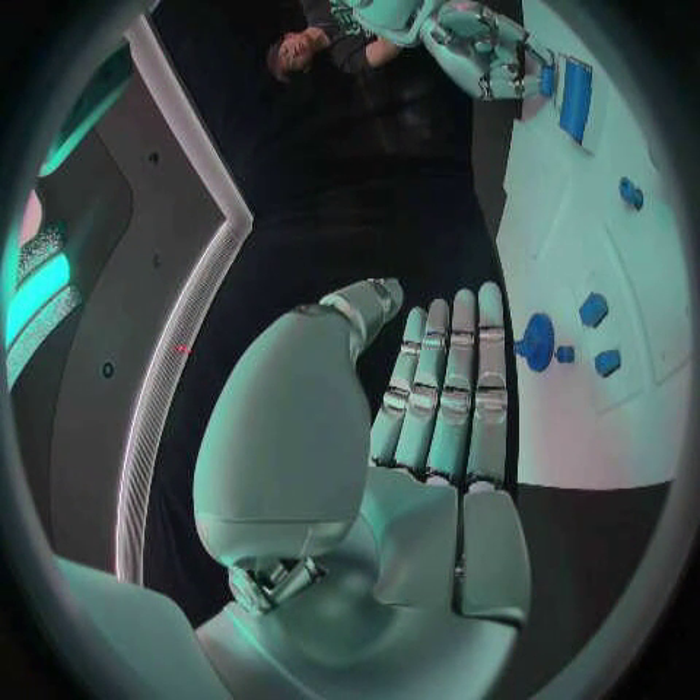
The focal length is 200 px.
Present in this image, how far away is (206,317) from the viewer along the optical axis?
123.3cm

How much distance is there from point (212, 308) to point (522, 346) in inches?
65.12

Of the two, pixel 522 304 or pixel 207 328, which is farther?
pixel 207 328

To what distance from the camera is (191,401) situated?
1.008 metres

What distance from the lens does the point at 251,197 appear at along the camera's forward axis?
1350 millimetres

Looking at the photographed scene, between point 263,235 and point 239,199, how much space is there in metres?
0.529

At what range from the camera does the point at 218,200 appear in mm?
1213

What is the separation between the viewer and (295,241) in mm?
1033

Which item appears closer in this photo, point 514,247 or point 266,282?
point 514,247

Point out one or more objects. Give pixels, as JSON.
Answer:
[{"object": "task board", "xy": [584, 379]}, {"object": "tall blue block", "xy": [576, 98]}]

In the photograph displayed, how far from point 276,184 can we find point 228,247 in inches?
21.91

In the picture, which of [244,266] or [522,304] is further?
[244,266]

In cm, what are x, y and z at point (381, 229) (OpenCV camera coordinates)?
(12.6, -42.2, 78.9)

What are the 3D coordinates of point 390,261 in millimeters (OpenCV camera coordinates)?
(143, -271, 712)

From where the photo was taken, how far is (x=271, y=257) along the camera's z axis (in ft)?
3.547

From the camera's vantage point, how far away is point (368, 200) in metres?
0.893

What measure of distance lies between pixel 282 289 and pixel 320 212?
44.8 cm

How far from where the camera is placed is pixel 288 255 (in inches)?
39.74
